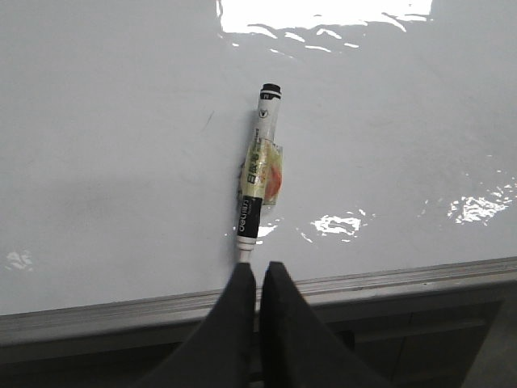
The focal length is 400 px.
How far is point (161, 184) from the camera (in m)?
0.287
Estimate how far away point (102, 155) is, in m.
0.284
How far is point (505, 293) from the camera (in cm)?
32.9
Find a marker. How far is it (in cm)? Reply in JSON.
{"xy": [255, 171], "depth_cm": 27.2}
